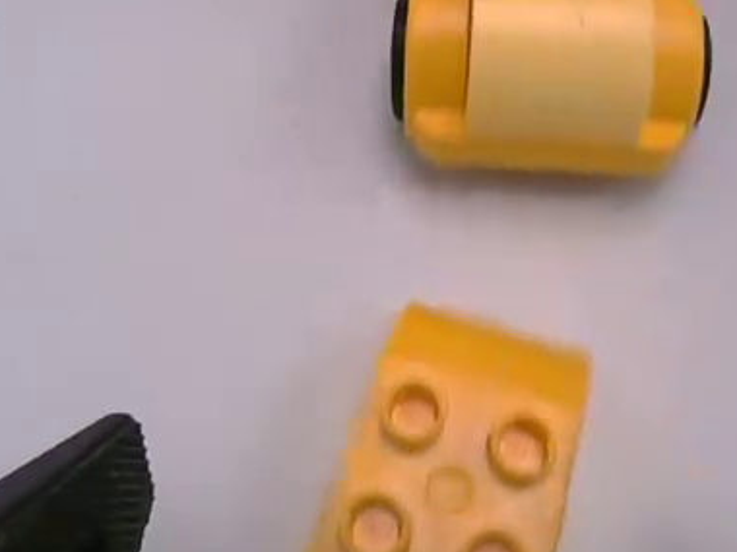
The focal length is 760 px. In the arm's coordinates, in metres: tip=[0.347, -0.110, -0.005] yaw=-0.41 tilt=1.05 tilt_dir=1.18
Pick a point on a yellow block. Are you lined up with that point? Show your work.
Yellow block: at (437, 529)
Going straight down, the gripper lands at: (464, 474)
Offset right in the picture: about -0.004 m
Offset up in the picture: about -0.007 m
Picture right, in the arm's axes = (cos(yaw), sin(yaw)) = (cos(-0.41), sin(-0.41)) = (0.917, -0.399)
Picture up, in the arm's axes = (-sin(yaw), cos(yaw)) = (0.399, 0.917)
Move = offset right * picture right + offset up * picture up = -0.004 * (0.917, -0.399) + (-0.007) * (0.399, 0.917) = (-0.006, -0.005) m
Target = tip + move = (0.347, -0.110) + (-0.006, -0.005) = (0.341, -0.115) m
Length of the move = sqrt((-0.006)^2 + (-0.005)^2) = 0.008 m
Lined up (within 0.02 m)? 0.008 < 0.02, so yes
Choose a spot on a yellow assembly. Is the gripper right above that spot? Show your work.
Yellow assembly: at (549, 53)
Going straight down, the gripper lands at: (464, 474)
Offset right in the picture: about 0.016 m
Offset up in the picture: about 0.069 m
Picture right, in the arm's axes = (cos(yaw), sin(yaw)) = (cos(-0.41), sin(-0.41)) = (0.917, -0.399)
Picture up, in the arm's axes = (-sin(yaw), cos(yaw)) = (0.399, 0.917)
Move = offset right * picture right + offset up * picture up = 0.016 * (0.917, -0.399) + 0.069 * (0.399, 0.917) = (0.042, 0.057) m
Target = tip + move = (0.347, -0.110) + (0.042, 0.057) = (0.389, -0.053) m
Length of the move = sqrt(0.042^2 + 0.057^2) = 0.071 m
Lined up (within 0.02 m)? 0.071 >= 0.02, so no
